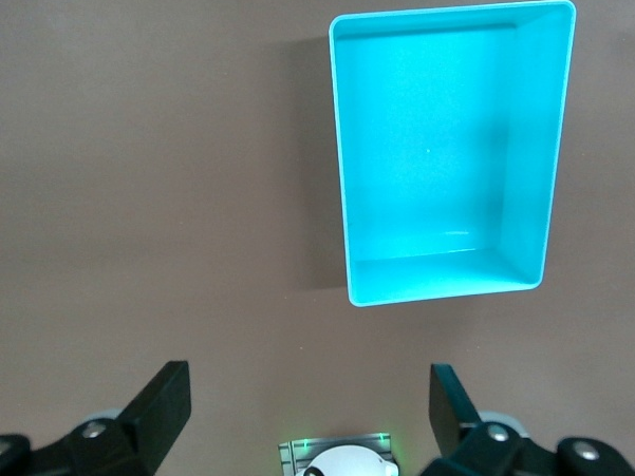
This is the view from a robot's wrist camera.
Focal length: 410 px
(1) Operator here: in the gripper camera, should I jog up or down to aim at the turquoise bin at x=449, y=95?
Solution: Up
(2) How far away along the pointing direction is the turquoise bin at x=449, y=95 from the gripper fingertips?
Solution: ~371 millimetres
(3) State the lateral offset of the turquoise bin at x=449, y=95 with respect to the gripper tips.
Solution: 151 millimetres to the right
